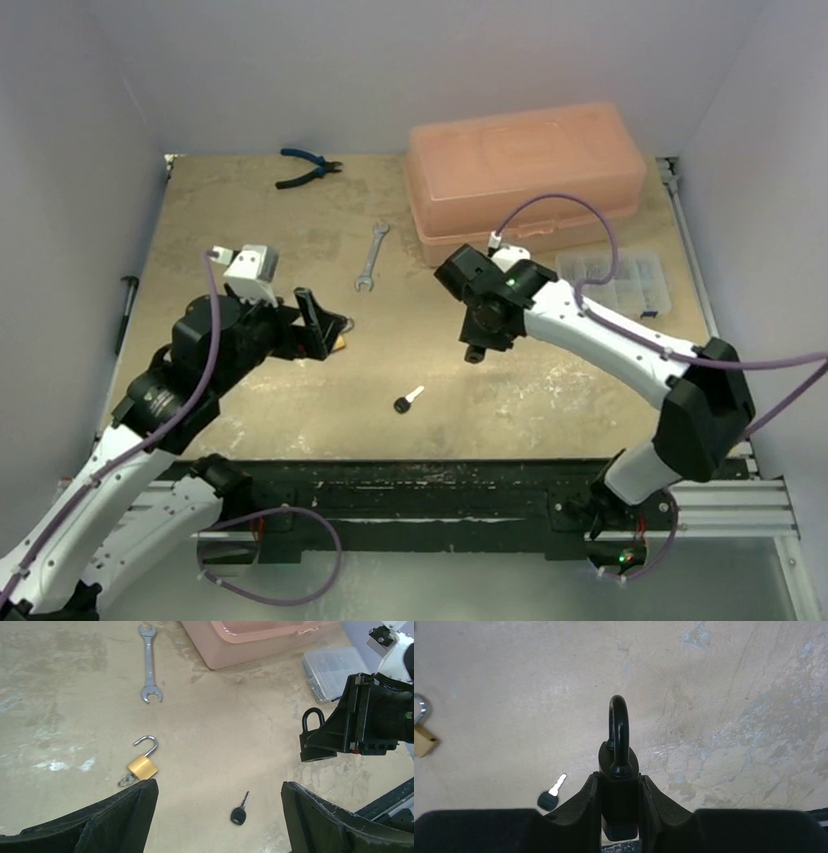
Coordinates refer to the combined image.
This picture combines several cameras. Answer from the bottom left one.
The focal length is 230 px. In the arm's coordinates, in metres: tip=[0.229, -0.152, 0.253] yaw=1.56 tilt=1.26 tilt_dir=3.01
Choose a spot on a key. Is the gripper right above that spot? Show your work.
Key: at (238, 812)
Going straight down, the gripper lands at: (168, 819)
Offset right in the image ≈ 0.117 m
Offset up in the image ≈ 0.015 m
Image right, in the arm's axes = (cos(yaw), sin(yaw)) = (cos(1.56), sin(1.56)) = (0.011, 1.000)
Image up, in the arm's axes = (-sin(yaw), cos(yaw)) = (-1.000, 0.011)
Move = offset right · image right + offset up · image up = 0.117 · (0.011, 1.000) + 0.015 · (-1.000, 0.011) = (-0.014, 0.117) m
New position = tip + move = (0.229, -0.152) + (-0.014, 0.117) = (0.215, -0.035) m
Length of the move = √((-0.014)² + 0.117²) = 0.118 m
Lined up (within 0.02 m)? 0.118 ≥ 0.02, so no
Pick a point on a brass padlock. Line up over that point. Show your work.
Brass padlock: at (142, 766)
Going straight down, the gripper lands at: (168, 819)
Offset right in the image ≈ -0.049 m
Offset up in the image ≈ 0.073 m
Image right, in the arm's axes = (cos(yaw), sin(yaw)) = (cos(1.56), sin(1.56)) = (0.011, 1.000)
Image up, in the arm's axes = (-sin(yaw), cos(yaw)) = (-1.000, 0.011)
Move = offset right · image right + offset up · image up = -0.049 · (0.011, 1.000) + 0.073 · (-1.000, 0.011) = (-0.074, -0.048) m
New position = tip + move = (0.229, -0.152) + (-0.074, -0.048) = (0.155, -0.200) m
Length of the move = √((-0.074)² + (-0.048)²) = 0.088 m
Lined up to begin with (within 0.02 m)? 0.088 ≥ 0.02, so no
